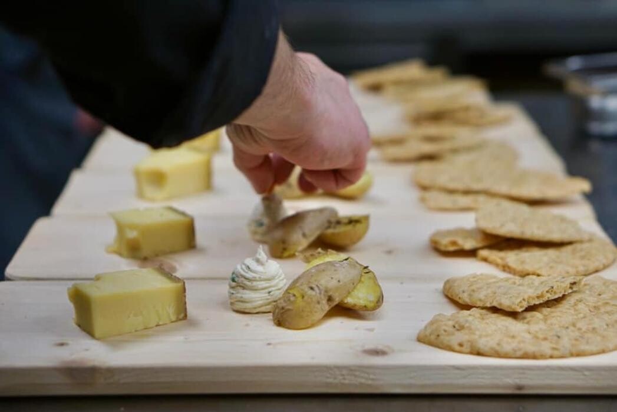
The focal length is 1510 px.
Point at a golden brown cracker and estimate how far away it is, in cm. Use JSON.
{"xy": [509, 289], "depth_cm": 96.0}
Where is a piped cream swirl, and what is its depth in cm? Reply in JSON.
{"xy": [256, 284], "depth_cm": 97.3}
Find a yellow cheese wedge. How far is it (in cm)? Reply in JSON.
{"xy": [127, 302], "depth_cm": 93.3}
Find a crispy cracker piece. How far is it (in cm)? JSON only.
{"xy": [497, 180], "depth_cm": 123.0}
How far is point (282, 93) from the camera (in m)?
0.921
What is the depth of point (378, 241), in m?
1.123
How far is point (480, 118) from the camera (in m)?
1.503
